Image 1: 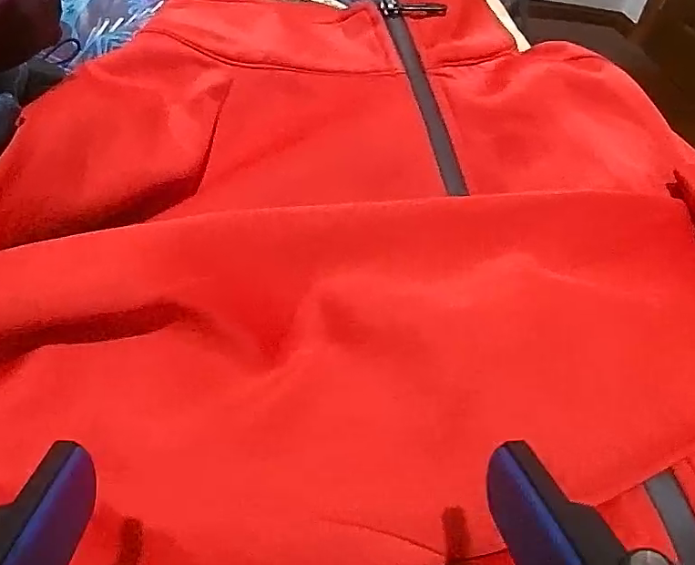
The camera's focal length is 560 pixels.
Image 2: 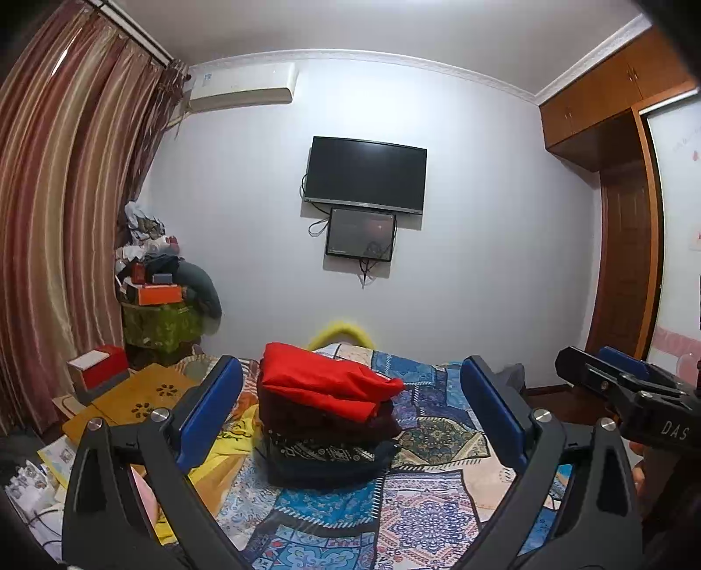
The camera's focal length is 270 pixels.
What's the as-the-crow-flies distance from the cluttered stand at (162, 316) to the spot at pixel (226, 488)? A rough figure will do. About 45 inches.
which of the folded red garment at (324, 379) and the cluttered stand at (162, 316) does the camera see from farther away That's the cluttered stand.
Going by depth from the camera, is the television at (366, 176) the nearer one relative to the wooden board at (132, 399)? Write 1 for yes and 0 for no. 0
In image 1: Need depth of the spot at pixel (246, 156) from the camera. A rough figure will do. It's 10 inches away.
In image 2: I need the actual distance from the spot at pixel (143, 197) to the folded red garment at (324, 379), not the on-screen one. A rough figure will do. About 77 inches apart.
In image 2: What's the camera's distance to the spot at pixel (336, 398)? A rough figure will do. Somewhere near 15 inches.
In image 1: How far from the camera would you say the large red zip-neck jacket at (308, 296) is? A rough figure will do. Estimated at 8 inches.
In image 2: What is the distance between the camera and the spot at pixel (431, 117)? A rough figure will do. It's 57 inches away.
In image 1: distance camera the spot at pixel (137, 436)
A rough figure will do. It's about 7 inches away.
